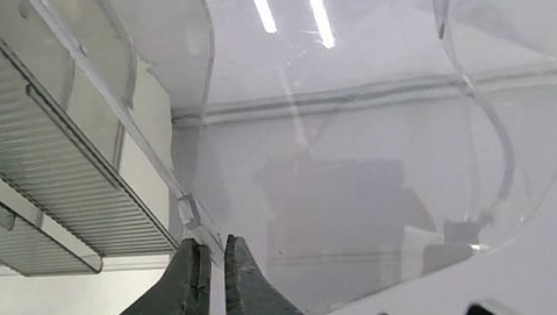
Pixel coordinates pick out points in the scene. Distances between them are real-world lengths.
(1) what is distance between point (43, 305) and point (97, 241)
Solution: 16 cm
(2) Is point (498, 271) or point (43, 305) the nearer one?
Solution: point (43, 305)
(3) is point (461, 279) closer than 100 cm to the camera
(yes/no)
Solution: yes
